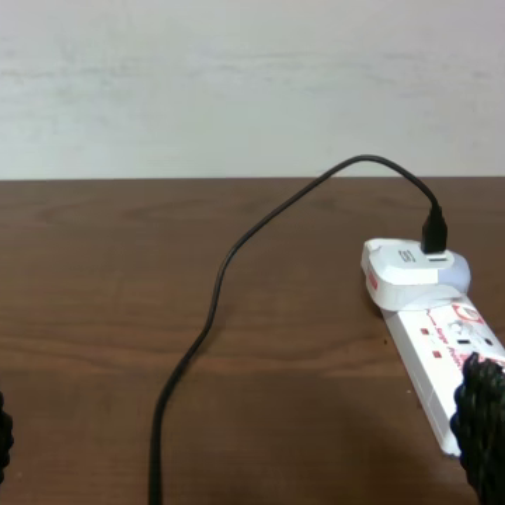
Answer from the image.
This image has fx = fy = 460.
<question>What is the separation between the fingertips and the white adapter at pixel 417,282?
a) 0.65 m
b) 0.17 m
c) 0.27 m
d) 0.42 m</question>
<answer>c</answer>
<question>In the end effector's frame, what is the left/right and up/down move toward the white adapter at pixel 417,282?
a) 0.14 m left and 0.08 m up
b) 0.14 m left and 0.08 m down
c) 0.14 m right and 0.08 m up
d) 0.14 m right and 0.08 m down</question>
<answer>d</answer>
